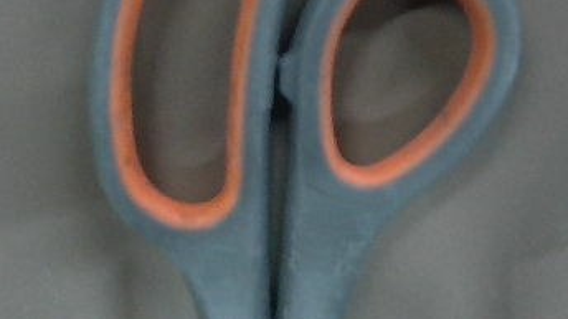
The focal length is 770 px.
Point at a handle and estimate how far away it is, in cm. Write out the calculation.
Pixel: (215, 240)
Opposite edges: (93, 117), (266, 131)
Size in pixels = sqrt((266 - 93)^2 + (131 - 117)^2) = 174 px
Actual size: about 3.3 cm
Distance from the camera = focal length * actual size / size in pixels = 770 * 3.3 / 174 = 14.6 cm
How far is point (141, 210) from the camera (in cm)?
14.6
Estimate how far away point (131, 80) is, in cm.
14.8
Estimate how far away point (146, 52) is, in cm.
15.0
